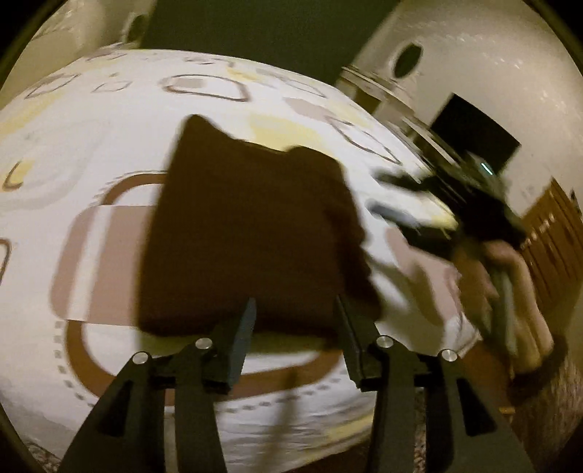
If I'm looking through this camera, how far away is the surface at (309, 87)? about 0.905 metres
Looking at this photo, is the surface at (399, 421) or the surface at (349, 313) farther from where the picture was taken? the surface at (349, 313)
how far apart the surface at (309, 87) and the surface at (339, 152) about 0.732 metres
Distance between the surface at (399, 421) and the surface at (349, 313) please about 0.062 metres
